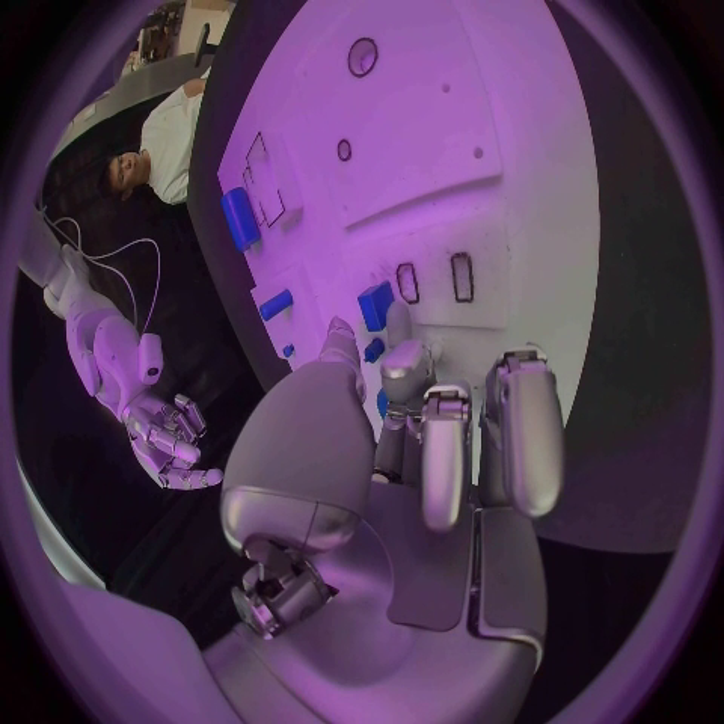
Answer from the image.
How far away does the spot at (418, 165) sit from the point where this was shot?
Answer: It's 9.1 centimeters away.
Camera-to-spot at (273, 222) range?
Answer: Its depth is about 16.4 centimeters.
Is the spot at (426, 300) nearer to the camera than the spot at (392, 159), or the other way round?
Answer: The spot at (392, 159) is closest.
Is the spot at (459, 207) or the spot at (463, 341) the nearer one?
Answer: Going with the spot at (459, 207).
